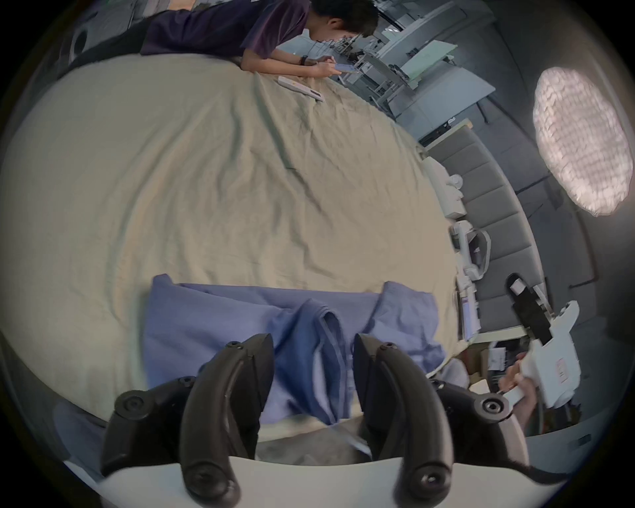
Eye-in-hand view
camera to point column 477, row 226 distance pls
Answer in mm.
approximately 675 millimetres
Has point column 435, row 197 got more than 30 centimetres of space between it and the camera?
yes
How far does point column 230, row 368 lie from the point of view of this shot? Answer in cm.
approximately 6.0 centimetres
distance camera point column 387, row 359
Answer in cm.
approximately 6.8 centimetres
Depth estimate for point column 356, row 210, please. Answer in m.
approximately 0.330 metres
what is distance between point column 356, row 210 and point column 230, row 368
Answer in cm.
approximately 31.5 centimetres
